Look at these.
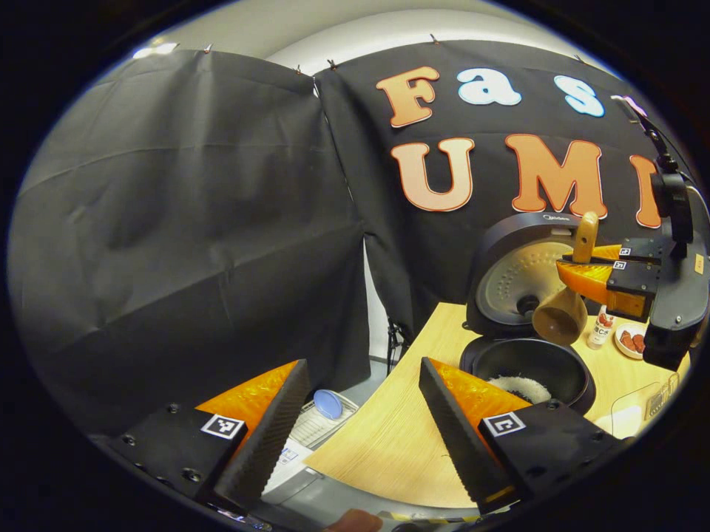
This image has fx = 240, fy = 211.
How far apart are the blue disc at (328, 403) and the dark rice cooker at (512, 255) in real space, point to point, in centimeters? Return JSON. {"answer_cm": 124.9}
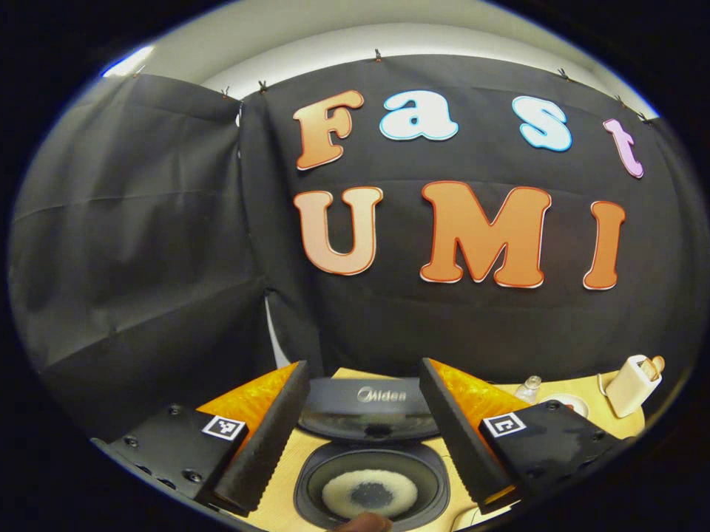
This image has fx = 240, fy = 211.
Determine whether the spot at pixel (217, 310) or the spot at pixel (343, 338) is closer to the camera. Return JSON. {"answer": "spot at pixel (217, 310)"}
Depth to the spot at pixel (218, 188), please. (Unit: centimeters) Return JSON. {"answer_cm": 74.7}
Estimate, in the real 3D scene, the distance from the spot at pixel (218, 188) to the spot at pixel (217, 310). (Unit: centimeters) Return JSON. {"answer_cm": 51.4}
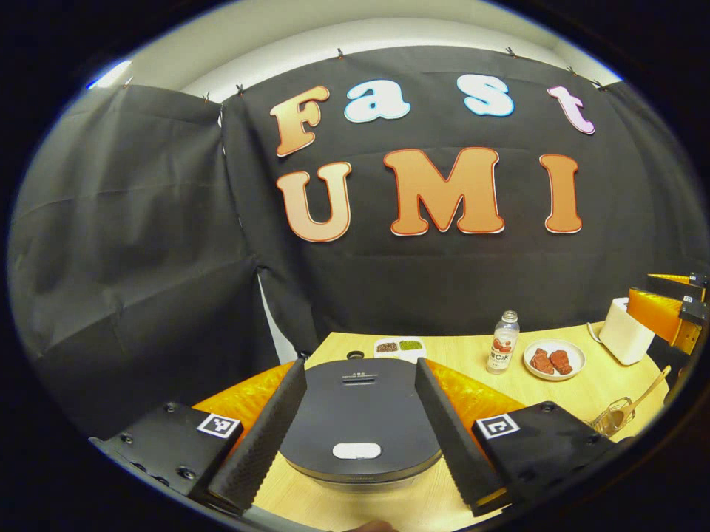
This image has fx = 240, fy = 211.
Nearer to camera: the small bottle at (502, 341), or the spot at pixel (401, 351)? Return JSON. {"answer": "small bottle at (502, 341)"}
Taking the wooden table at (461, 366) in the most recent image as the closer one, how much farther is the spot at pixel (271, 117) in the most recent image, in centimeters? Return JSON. {"answer_cm": 26.9}
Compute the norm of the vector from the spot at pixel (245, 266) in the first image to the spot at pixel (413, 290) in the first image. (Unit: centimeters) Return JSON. {"answer_cm": 82.5}
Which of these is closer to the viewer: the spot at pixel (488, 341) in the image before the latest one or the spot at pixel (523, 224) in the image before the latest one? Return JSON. {"answer": "spot at pixel (523, 224) in the image before the latest one"}
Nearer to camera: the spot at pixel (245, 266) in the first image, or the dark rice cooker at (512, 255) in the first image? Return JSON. {"answer": "dark rice cooker at (512, 255) in the first image"}
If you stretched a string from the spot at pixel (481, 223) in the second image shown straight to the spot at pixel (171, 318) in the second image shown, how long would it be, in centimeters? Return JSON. {"answer_cm": 90.2}
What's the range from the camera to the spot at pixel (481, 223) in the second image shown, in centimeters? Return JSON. {"answer_cm": 52.5}
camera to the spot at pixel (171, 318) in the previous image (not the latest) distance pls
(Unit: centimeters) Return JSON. {"answer_cm": 52.6}
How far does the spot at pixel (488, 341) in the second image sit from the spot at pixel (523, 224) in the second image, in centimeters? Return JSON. {"answer_cm": 37.4}
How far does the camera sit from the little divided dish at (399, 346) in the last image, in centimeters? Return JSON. {"answer_cm": 67.2}
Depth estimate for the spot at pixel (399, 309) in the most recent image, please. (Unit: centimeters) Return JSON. {"answer_cm": 78.3}
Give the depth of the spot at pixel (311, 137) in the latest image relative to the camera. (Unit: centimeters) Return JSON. {"answer_cm": 75.6}
